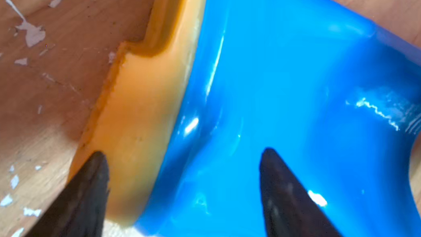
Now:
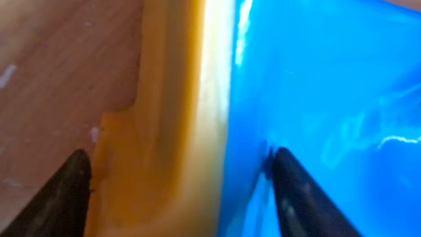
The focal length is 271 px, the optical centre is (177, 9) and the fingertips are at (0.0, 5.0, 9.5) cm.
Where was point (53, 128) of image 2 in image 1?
[83, 45]
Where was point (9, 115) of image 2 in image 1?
[55, 28]
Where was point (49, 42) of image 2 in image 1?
out of view
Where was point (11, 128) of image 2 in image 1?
[54, 37]
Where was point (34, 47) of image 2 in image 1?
out of view
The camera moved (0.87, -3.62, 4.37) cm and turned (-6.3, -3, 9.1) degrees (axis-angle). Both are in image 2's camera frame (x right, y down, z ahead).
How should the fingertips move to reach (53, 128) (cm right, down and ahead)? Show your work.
Match in image 1: (83, 45)
Lens distortion: small
Corrected for the turn = (83, 45) rotated by (6.3, 3, -9.1) degrees = (104, 28)
Disparity in y = 28 − 128 = -100 px
Pixels from centre = 28 − 9 = 19 px
Depth = (focal length × move down − pixels from centre × move ahead) ÷ disparity = (271 × (-3.62) − 19 × 4.37) ÷ (-100) = (-981.02 − 83.03) ÷ (-100) = -1064.05 ÷ (-100) = 10.6 cm
Right of the camera ≈ -4.9 cm
Down from the camera ≈ 4.4 cm
From the fingertips = (right, down, depth) − fingertips = (-4.9, 4.4, 10.6) − (0.0, 5.0, 9.5) = (-4.9, -0.6, 1.1) cm
Is that point where the fingertips would close? maybe
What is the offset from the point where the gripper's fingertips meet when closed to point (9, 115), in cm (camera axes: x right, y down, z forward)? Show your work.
Match in image 1: (55, 28)
Lens distortion: small
Corrected for the turn = (55, 28) rotated by (6.3, 3, -9.1) degrees = (74, 16)
Disparity in y = 16 − 115 = -99 px
Pixels from centre = 16 − 9 = 7 px
Depth = (focal length × move down − pixels from centre × move ahead) ÷ disparity = (271 × (-3.62) − 7 × 4.37) ÷ (-99) = (-981.02 − 30.59) ÷ (-99) = -1011.61 ÷ (-99) = 10.2 cm
Right of the camera ≈ -6.4 cm
Down from the camera ≈ 3.7 cm
From the fingertips = (right, down, depth) − fingertips = (-6.4, 3.7, 10.2) − (0.0, 5.0, 9.5) = (-6.4, -1.3, 0.7) cm
Is that point where the fingertips would close? no
